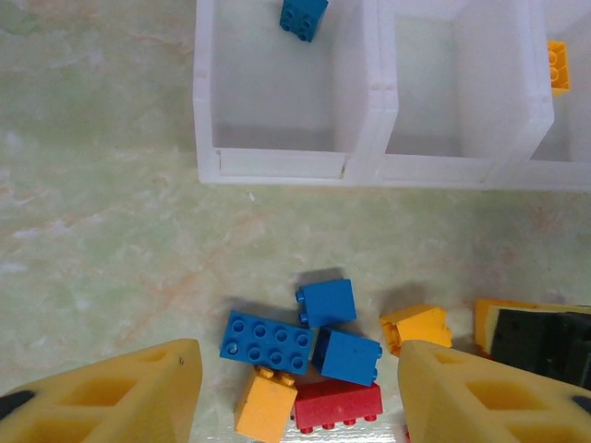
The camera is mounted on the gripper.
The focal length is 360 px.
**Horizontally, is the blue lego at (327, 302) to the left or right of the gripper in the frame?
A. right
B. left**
A

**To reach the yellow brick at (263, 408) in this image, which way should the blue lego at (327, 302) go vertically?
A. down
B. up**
A

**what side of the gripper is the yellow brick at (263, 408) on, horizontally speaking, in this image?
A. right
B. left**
B

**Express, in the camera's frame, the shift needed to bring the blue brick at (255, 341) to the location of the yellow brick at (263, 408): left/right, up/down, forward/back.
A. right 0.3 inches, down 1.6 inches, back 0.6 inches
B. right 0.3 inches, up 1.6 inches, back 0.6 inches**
A

